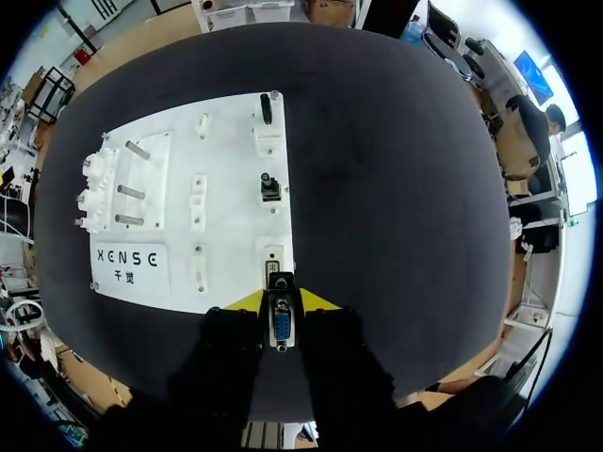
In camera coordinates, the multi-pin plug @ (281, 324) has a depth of 3.8 inches.
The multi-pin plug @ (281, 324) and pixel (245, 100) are 9.2 inches apart.
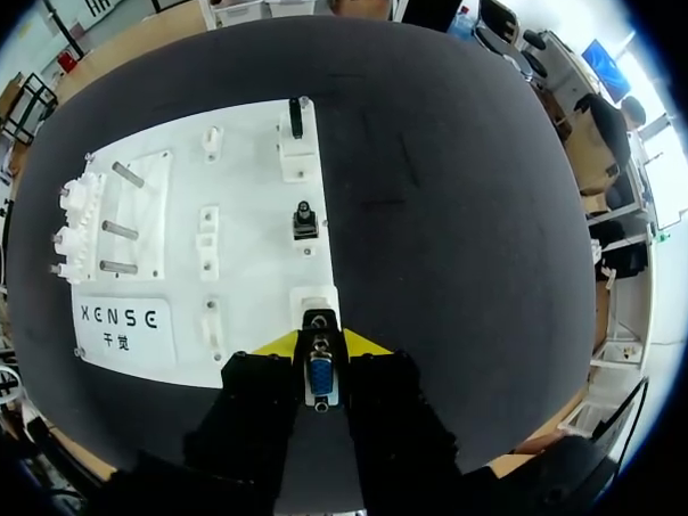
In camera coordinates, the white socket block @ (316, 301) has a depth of 5.6 inches.
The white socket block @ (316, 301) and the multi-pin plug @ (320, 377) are 2.2 inches apart.
